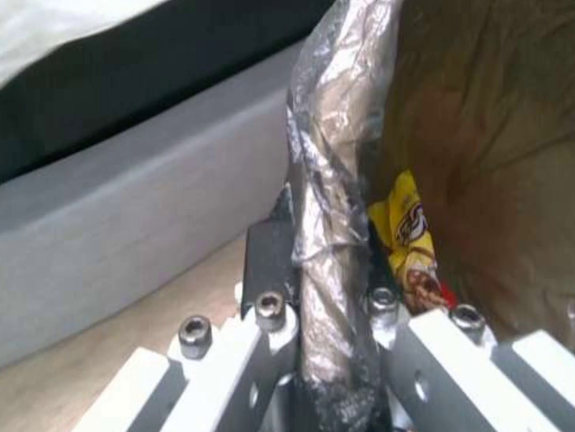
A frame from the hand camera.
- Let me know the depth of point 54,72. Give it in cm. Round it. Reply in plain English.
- Along the camera's viewing axis, point 54,72 is 33 centimetres out.
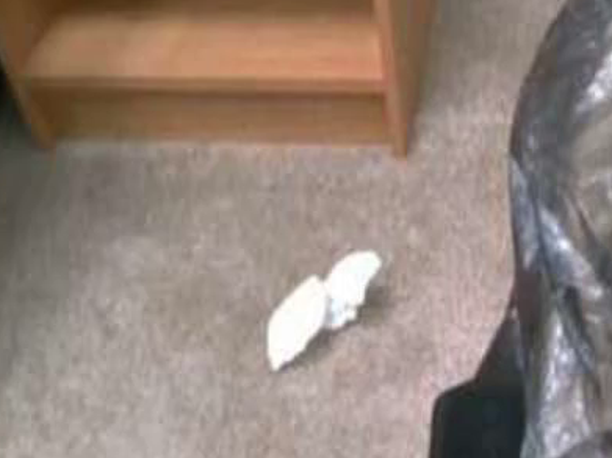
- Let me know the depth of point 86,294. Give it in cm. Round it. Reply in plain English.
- Along the camera's viewing axis, point 86,294 is 75 centimetres out.
